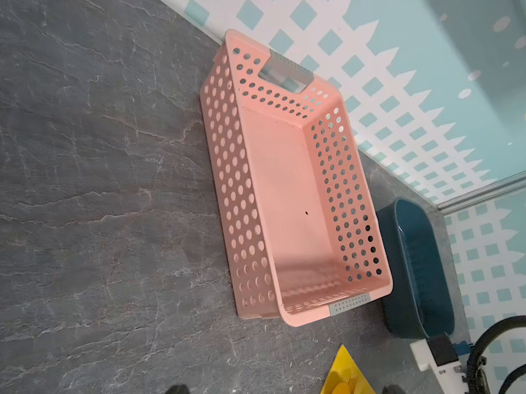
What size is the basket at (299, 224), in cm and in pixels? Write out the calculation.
Real span ≈ 29.6 cm
Opposite edges: (268, 49), (319, 318)
Span in pixels = √((319 − 268)² + (318 − 49)²) = 274 px
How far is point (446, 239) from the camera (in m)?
0.841
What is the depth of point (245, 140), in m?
0.275
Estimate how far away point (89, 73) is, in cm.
27.8
